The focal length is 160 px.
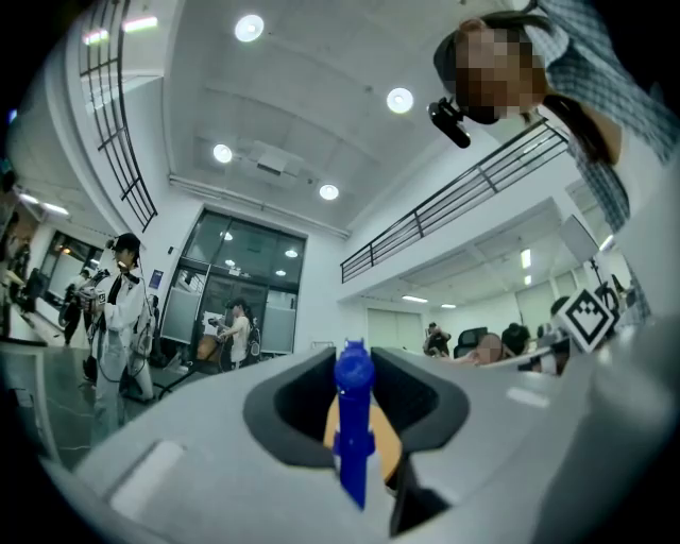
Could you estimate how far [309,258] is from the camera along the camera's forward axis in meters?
4.462

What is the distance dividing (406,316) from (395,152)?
5.297 meters

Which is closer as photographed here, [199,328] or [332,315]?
[199,328]

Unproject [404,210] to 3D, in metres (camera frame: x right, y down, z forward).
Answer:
(1.365, -1.323, 3.327)

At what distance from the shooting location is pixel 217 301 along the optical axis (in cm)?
301.4

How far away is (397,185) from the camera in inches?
144.27

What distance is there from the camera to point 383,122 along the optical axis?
2.761 meters

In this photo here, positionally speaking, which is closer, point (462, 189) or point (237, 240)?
point (462, 189)

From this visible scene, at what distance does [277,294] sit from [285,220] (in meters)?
2.113

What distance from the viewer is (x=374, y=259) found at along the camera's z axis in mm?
3712

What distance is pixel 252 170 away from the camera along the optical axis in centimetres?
324.8

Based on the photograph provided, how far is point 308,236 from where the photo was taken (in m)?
4.688

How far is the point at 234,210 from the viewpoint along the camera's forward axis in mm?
3565

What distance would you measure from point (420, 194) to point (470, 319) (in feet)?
14.720

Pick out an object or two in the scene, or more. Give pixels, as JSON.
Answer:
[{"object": "blue nozzle", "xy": [351, 430]}]

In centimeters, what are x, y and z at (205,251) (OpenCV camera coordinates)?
(-333.9, -45.7, 317.7)

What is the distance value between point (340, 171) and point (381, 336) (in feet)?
16.342
